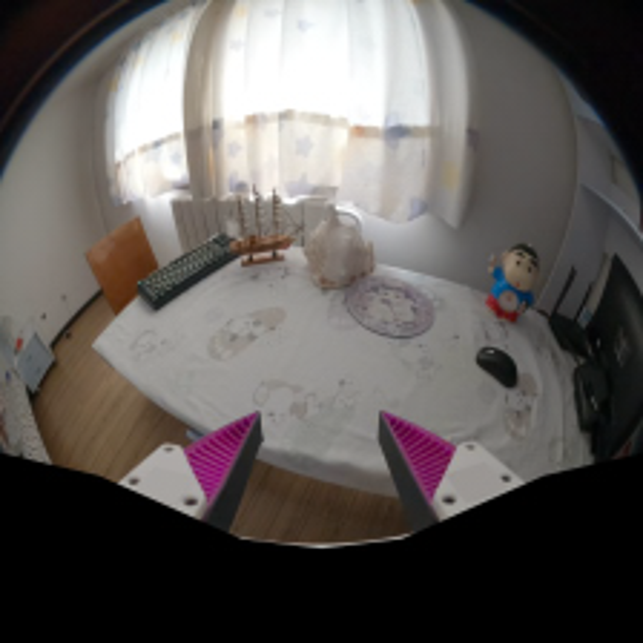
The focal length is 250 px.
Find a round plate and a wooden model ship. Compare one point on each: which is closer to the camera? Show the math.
Round plate: pixel (391, 308), depth ≈ 59.8 cm
Wooden model ship: pixel (262, 242), depth ≈ 67.2 cm
Compare the depths: 59.8 < 67.2
Answer: round plate
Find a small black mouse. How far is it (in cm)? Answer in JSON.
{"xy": [498, 365], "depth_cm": 44.0}
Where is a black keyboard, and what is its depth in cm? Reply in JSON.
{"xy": [185, 277], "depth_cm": 60.7}
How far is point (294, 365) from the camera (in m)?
0.472
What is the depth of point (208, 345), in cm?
49.3
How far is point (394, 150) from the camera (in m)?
0.589
